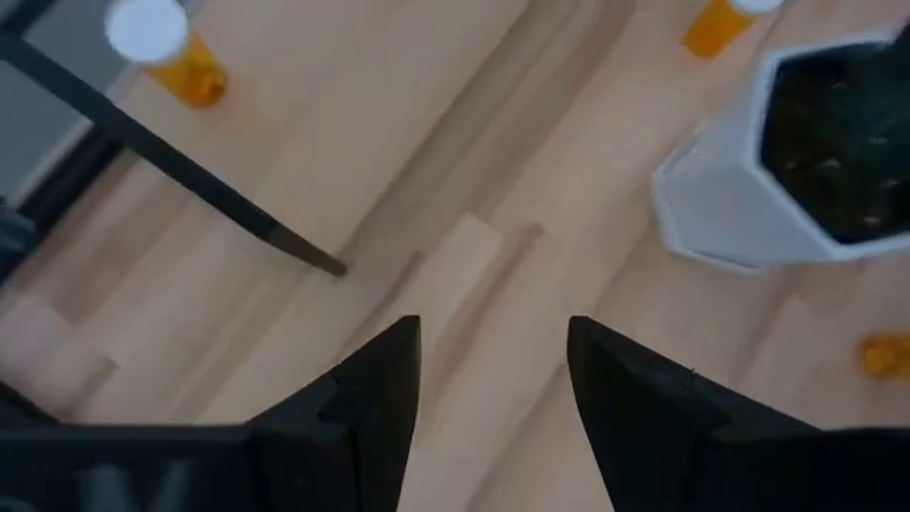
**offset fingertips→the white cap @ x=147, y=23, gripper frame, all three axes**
7.6 inches left / 3.7 inches up / 7.9 inches forward

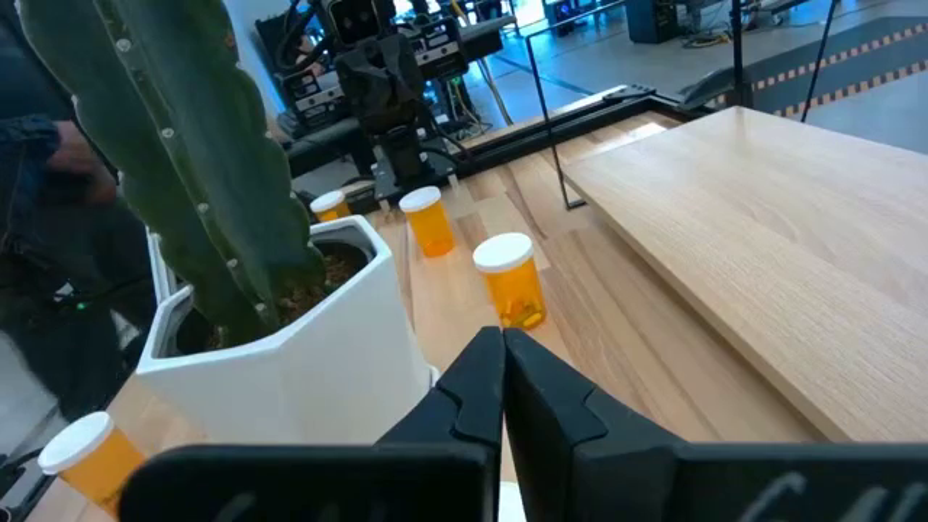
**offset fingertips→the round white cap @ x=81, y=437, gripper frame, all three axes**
10.6 inches left / 6.6 inches down / 6.3 inches forward

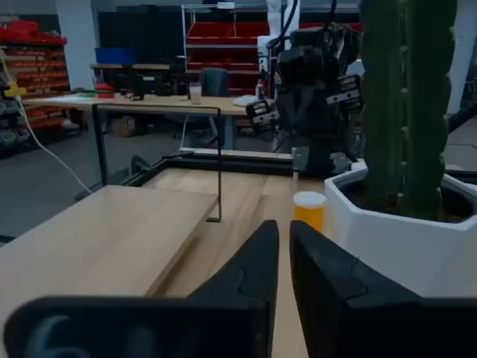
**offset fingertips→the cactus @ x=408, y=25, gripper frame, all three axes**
3.7 inches right / 3.2 inches up / 5.9 inches forward

